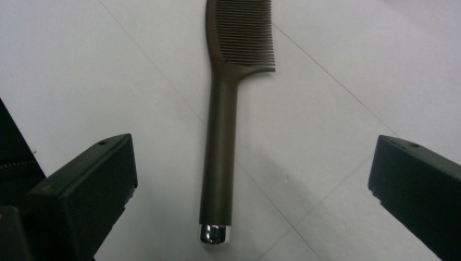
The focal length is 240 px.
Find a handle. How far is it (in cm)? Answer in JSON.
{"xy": [217, 172], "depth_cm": 14.6}
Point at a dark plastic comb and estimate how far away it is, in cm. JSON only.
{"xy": [239, 24], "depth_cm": 18.1}
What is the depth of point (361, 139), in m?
0.157
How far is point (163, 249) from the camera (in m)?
0.147
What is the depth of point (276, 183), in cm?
15.3
